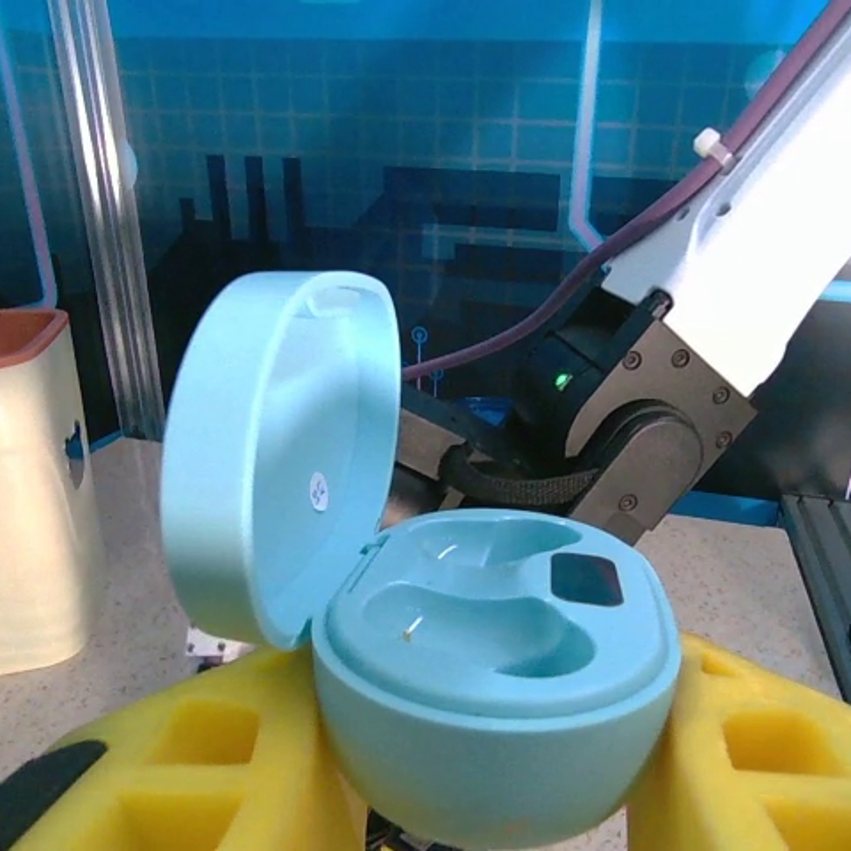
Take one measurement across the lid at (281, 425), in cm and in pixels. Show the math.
True span ≈ 3.5 cm
Endpoints: (262, 642), (295, 273)
Apparent span = √((295 − 262)² + (642 − 273)²) = 370 px
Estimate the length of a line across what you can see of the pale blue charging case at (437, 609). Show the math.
True span ≈ 5.7 cm
Endpoints: (188, 350), (622, 801)
Apparent span = √((622 − 188)² + (801 − 350)²) = 626 px
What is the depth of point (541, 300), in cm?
68.1
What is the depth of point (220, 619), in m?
0.062
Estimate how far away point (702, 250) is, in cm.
22.2
